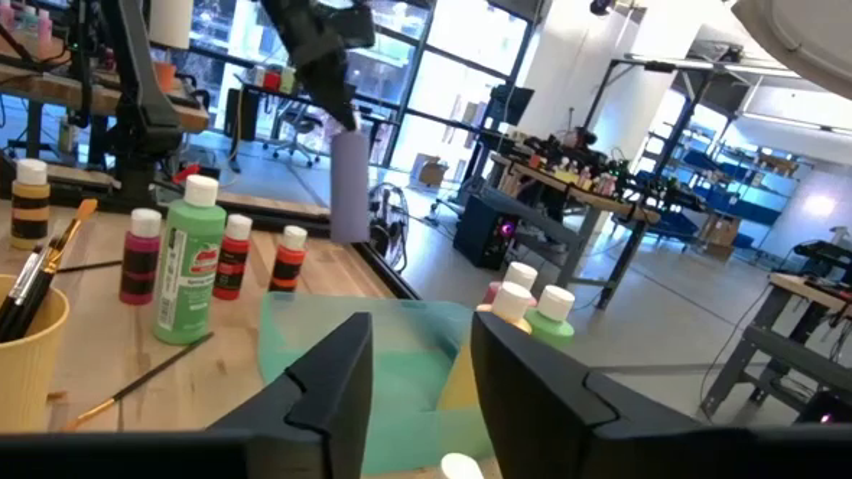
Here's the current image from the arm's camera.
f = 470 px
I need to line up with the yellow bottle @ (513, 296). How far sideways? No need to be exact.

Right 9 cm.

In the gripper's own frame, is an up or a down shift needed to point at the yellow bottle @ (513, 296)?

Down.

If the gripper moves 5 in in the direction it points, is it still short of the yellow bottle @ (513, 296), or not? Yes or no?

Yes.

